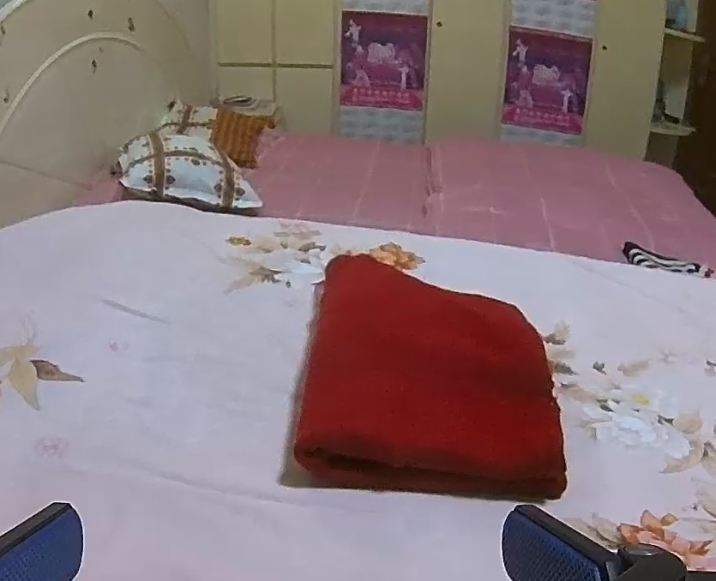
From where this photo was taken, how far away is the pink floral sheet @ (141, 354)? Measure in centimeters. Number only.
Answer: 58.7
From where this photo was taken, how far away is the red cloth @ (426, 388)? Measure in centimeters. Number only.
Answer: 51.1
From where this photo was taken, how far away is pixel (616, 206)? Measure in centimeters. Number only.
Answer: 175.5
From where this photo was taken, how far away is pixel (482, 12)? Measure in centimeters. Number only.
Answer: 259.2
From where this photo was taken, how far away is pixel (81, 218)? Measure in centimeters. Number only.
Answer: 86.4
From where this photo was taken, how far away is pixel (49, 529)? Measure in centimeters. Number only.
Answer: 11.1
